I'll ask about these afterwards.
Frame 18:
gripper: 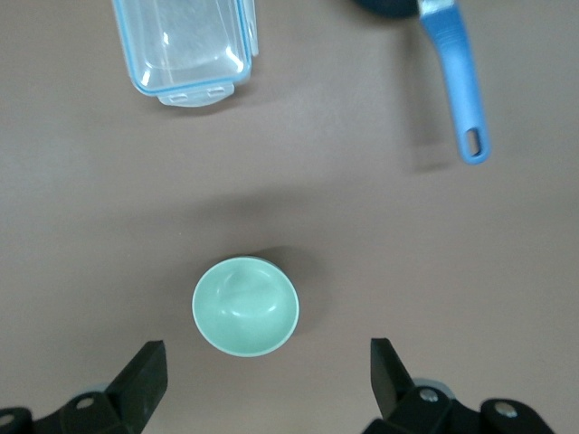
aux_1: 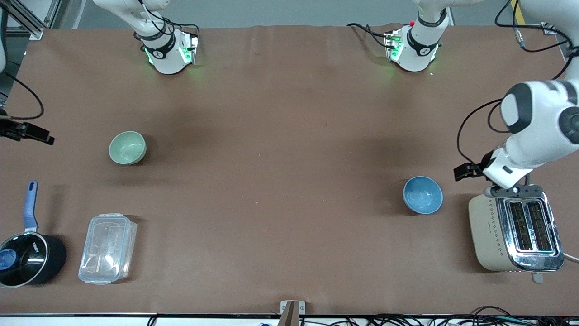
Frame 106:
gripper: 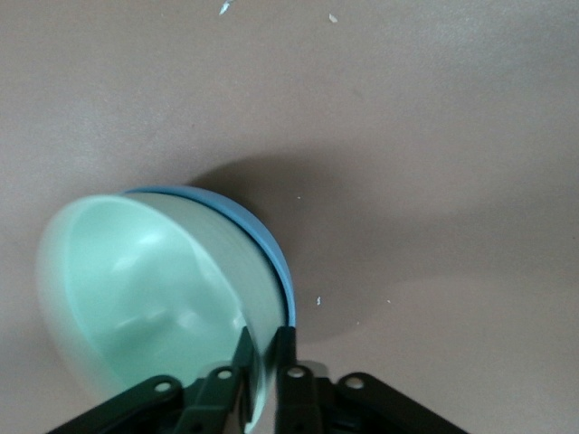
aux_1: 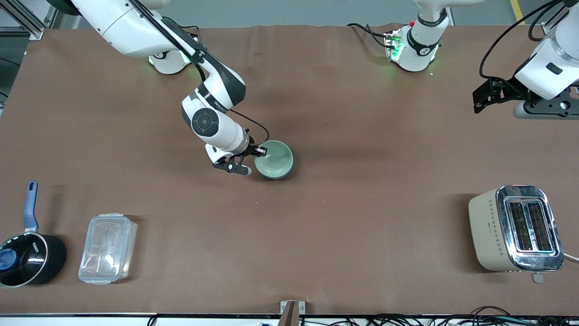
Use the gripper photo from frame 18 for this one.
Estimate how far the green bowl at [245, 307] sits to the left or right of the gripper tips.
Left: 5.0 cm

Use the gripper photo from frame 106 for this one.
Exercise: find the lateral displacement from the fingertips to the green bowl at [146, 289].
Left: 7.2 cm

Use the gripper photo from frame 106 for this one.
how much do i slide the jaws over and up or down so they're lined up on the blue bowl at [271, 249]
Right: 0.1 cm and up: 4.5 cm

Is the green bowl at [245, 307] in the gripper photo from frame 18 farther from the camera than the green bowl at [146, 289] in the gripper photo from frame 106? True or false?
True

